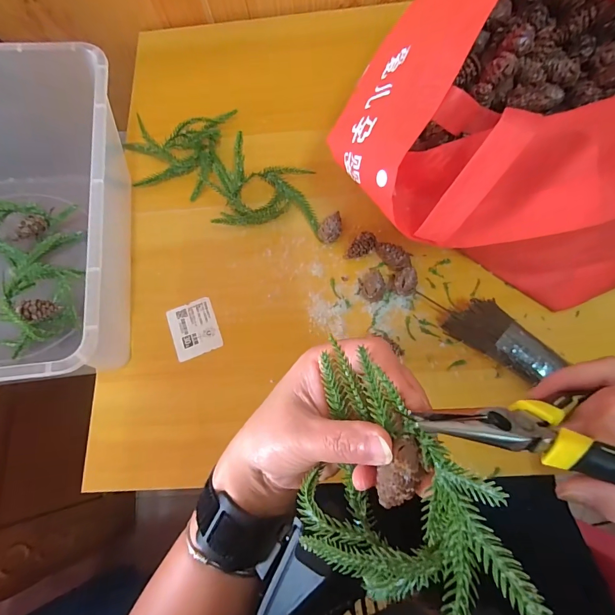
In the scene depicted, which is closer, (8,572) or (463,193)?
(463,193)

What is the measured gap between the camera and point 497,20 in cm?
34.7

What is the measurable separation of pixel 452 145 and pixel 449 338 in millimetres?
182

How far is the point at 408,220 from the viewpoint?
301mm

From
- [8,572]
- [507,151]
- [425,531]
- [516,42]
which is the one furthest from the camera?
[8,572]

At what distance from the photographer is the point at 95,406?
14.59 inches

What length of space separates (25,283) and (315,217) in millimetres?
309

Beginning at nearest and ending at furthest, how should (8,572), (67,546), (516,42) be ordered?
1. (516,42)
2. (8,572)
3. (67,546)

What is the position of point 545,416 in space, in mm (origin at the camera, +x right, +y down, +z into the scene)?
(114, 52, 178)

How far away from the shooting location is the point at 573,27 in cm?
34.3

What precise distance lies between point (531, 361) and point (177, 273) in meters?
0.364

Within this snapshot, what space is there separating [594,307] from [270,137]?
0.401 meters

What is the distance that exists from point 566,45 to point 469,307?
26.5 centimetres

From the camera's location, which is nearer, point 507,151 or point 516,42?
point 507,151

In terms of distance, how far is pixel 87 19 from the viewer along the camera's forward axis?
518 millimetres

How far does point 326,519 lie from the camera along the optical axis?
17.6 centimetres

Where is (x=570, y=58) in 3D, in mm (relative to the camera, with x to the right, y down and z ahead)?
(251, -238, 356)

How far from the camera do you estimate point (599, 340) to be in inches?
14.22

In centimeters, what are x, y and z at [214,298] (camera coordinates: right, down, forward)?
(-10.0, -0.9, 39.9)

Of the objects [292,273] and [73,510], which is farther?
[73,510]

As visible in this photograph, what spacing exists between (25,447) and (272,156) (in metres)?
0.546

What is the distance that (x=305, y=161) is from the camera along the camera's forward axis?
438 mm

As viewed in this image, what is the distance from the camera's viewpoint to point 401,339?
37.0 centimetres
